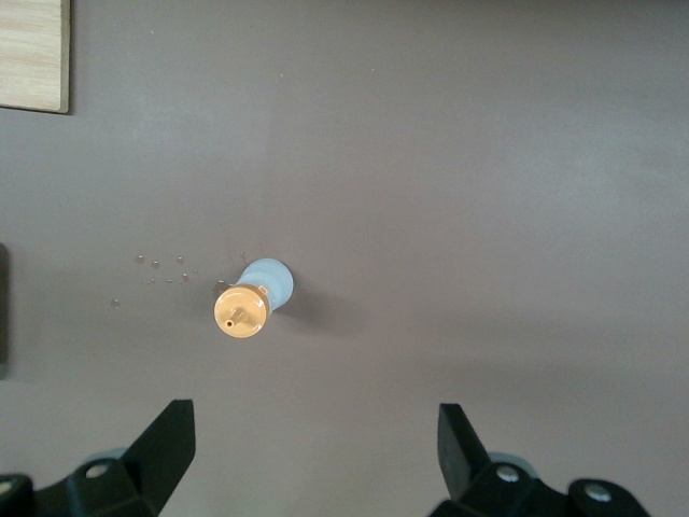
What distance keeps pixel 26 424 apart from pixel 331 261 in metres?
0.521

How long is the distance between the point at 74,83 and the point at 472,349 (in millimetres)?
645

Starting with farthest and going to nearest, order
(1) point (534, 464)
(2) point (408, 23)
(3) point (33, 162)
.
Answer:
(1) point (534, 464)
(3) point (33, 162)
(2) point (408, 23)

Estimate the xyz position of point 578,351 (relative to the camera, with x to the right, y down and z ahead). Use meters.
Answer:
(0.326, 0.129, 0.582)

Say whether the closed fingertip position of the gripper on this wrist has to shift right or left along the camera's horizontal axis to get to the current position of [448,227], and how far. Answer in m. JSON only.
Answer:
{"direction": "right", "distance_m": 0.147}

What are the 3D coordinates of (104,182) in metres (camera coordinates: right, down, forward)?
(-0.329, -0.106, 0.562)

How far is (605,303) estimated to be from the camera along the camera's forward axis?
571 millimetres

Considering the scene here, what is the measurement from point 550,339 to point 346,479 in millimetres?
362

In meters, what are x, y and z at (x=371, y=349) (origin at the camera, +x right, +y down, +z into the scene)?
(0.035, 0.126, 0.589)

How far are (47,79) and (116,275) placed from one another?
0.870 feet

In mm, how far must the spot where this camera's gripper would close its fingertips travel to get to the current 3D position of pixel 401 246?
418

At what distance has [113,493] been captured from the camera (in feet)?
0.320

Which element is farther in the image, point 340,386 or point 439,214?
point 340,386

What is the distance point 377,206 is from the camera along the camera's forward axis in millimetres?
558

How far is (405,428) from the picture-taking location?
60.5 cm

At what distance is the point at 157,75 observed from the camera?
0.539 metres

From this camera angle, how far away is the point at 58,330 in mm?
594

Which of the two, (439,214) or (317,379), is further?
(317,379)

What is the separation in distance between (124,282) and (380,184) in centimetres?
38.2

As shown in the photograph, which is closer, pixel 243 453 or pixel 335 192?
pixel 335 192

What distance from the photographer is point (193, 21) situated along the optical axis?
0.528m

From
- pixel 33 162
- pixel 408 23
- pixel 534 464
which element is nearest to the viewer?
pixel 408 23

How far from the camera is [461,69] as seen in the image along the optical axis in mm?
531

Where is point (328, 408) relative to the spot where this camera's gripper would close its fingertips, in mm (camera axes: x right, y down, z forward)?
(-16, 156, 439)

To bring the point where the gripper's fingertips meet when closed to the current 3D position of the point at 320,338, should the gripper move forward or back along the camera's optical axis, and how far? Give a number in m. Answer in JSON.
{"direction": "forward", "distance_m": 0.424}

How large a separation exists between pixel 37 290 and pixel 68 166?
18.3cm

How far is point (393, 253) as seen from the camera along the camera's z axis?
568 mm
